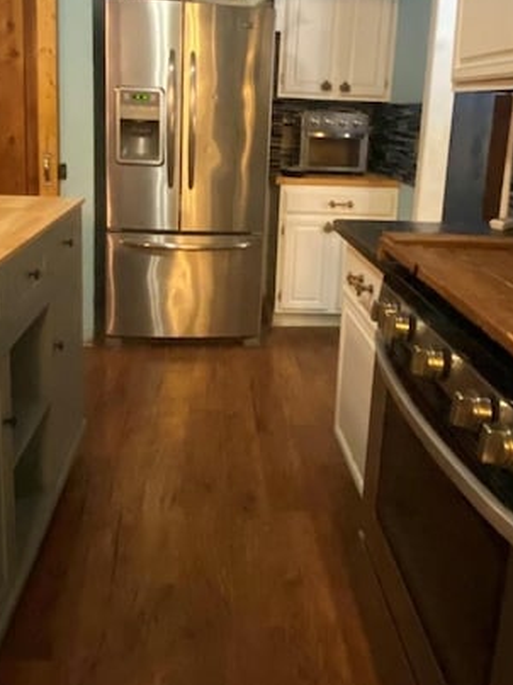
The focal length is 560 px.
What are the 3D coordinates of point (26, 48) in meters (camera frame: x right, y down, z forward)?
(-1.13, -1.44, 2.46)

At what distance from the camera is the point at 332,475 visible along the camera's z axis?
2198mm

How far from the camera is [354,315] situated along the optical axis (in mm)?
1836

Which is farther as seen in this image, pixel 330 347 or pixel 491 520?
pixel 330 347

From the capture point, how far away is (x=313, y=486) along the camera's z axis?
7.00 ft

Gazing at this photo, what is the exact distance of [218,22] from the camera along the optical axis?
242cm

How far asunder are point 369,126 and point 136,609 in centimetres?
276

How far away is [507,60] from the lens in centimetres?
134

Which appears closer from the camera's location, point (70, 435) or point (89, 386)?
point (70, 435)

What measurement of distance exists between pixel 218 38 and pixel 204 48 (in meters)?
0.08

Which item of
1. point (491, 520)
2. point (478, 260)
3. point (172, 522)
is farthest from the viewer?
point (172, 522)

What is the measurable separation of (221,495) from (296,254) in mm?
1576

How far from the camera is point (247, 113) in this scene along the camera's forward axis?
104 inches

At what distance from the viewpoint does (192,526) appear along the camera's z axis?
1934 millimetres

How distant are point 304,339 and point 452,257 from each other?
2126 millimetres

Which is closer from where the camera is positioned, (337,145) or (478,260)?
(478,260)

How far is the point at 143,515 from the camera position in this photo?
6.44 ft

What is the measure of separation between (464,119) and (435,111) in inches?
26.8

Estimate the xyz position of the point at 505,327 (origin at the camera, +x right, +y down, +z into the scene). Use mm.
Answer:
(365, -35, 832)

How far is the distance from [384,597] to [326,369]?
1.65 metres

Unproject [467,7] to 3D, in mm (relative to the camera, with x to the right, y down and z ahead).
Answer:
(657, -1036, 1522)

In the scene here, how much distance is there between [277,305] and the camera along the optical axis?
3353mm

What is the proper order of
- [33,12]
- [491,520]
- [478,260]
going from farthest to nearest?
1. [33,12]
2. [478,260]
3. [491,520]
